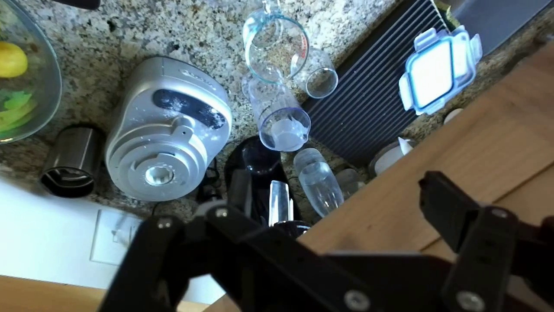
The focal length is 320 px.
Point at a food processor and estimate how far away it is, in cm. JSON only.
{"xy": [169, 129], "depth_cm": 55.8}
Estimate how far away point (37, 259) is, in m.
0.528
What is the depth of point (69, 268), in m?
0.554
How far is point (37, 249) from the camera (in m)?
0.539
